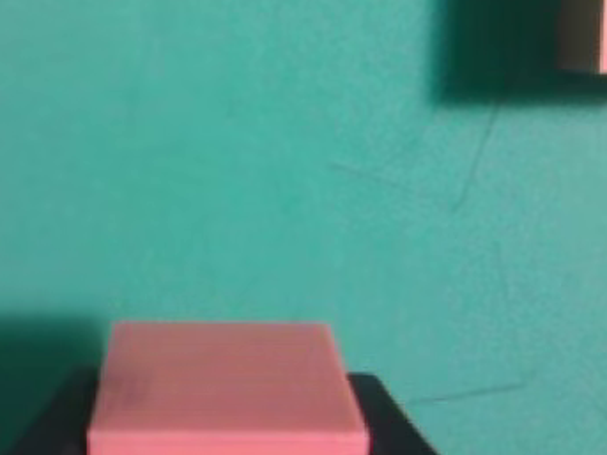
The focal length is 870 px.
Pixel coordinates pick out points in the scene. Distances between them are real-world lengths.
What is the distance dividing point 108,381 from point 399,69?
0.305 ft

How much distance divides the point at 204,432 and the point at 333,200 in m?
0.089

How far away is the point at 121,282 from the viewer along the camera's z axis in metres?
0.182

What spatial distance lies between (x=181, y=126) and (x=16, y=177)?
1.47 inches

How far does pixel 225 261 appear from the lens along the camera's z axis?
0.181m

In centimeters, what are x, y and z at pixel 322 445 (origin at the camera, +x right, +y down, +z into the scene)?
(0.2, 2.4, 9.7)

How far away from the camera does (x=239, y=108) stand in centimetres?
17.5

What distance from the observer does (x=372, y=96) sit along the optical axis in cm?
17.4

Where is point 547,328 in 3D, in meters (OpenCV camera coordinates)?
(0.049, 0.020, 0.181)

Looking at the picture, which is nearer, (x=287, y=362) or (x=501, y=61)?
(x=287, y=362)

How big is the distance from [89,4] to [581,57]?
94 mm

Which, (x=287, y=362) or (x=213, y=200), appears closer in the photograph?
(x=287, y=362)

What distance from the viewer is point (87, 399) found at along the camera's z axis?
10.6 cm

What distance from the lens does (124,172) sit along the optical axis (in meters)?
0.178

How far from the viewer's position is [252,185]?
17.8cm

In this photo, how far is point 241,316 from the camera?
0.183 meters

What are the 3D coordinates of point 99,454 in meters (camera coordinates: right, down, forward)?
(-0.022, 0.024, 0.094)

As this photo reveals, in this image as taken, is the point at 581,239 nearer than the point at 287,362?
No

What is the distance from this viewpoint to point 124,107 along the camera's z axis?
6.93 inches

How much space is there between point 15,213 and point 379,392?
0.101 m
